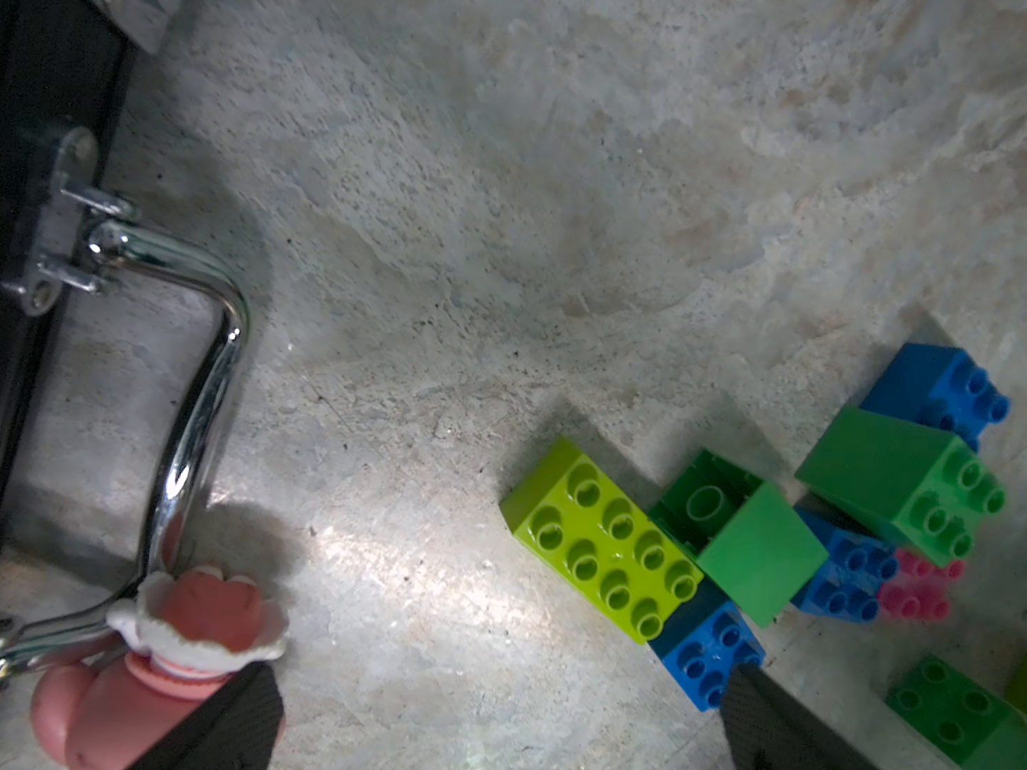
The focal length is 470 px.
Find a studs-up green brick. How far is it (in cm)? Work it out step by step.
Pixel: (566, 511)
Edges: (568, 580), (636, 507)
Apparent size = sqrt((636 - 568)^2 + (580 - 507)^2) = 100 px
True size: about 2.9 cm
Distance from the camera = focal length * true size / apparent size = 470 * 2.9 / 100 = 13.6 cm
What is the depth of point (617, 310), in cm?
15.2
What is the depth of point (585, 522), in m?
0.143
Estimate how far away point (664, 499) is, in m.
0.169
